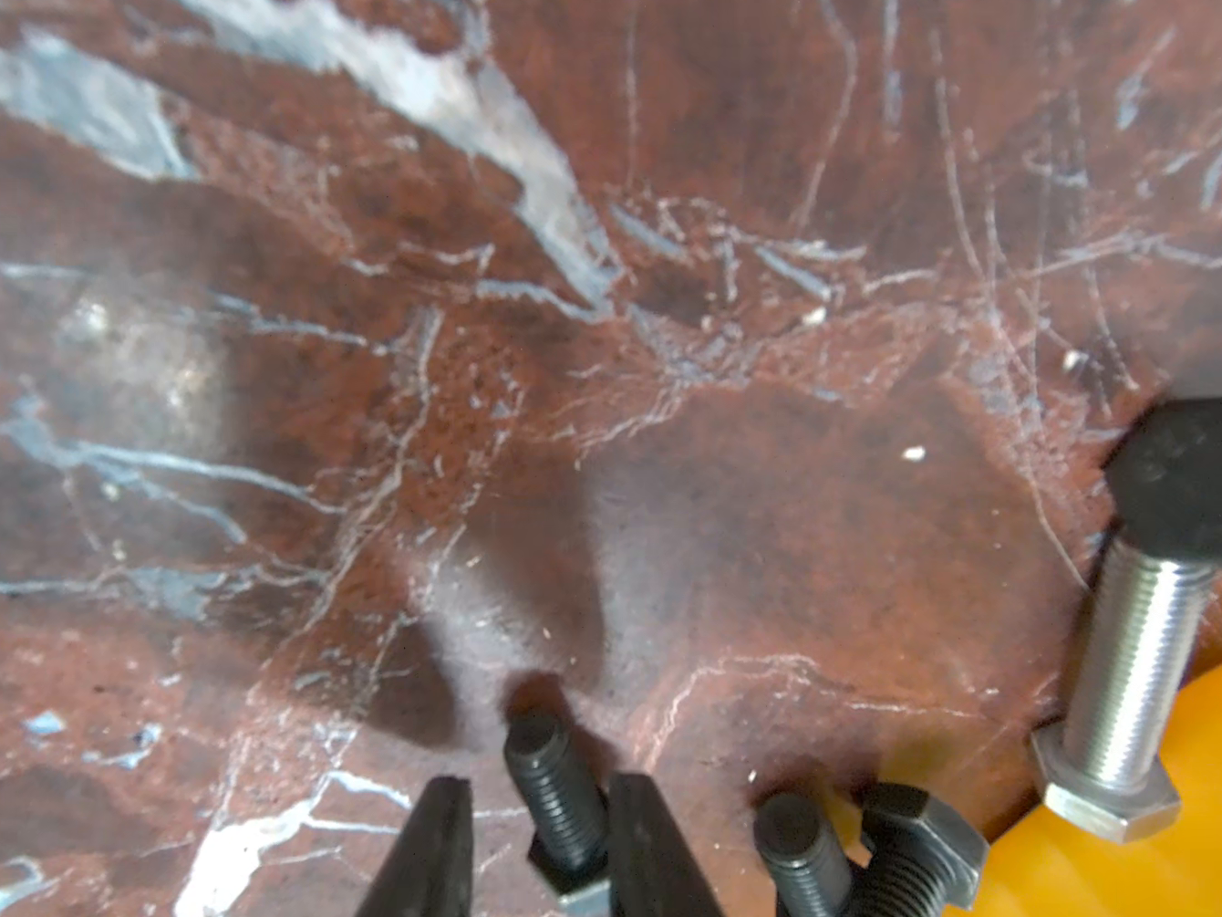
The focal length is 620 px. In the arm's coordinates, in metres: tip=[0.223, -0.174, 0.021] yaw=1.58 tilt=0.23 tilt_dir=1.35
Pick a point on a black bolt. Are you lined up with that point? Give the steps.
Black bolt: at (558, 807)
Going straight down, the gripper lands at: (536, 792)
Gap right in the image ≈ 0.003 m
Gap up in the image ≈ -0.003 m
Image right, in the arm's axes = (cos(yaw), sin(yaw)) = (cos(1.58), sin(1.58)) = (-0.009, 1.000)
Image up, in the arm's axes = (-sin(yaw), cos(yaw)) = (-1.000, -0.009)
Move = gap right * image right + gap up * image up = 0.003 * (-0.009, 1.000) + (-0.003) * (-1.000, -0.009) = (0.003, 0.003) m
Goal = tip + move = (0.223, -0.174) + (0.003, 0.003) = (0.226, -0.171) m
Distance to move = sqrt(0.003^2 + 0.003^2) = 0.004 m
Lined up (within 0.02 m)? 0.004 < 0.02, so yes
